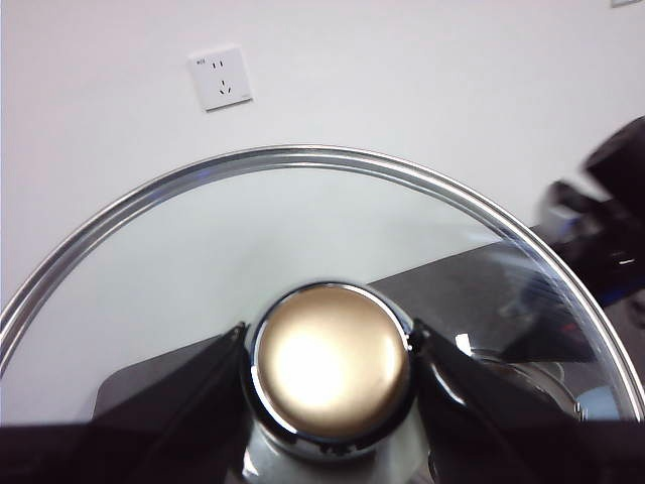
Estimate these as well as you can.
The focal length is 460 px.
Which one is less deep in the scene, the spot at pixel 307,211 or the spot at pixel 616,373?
The spot at pixel 616,373
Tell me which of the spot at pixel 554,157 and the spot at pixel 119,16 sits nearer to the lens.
The spot at pixel 119,16
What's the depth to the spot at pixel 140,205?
~23.5 cm
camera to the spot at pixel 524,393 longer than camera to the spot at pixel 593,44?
No
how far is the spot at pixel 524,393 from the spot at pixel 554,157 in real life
~99.5 cm
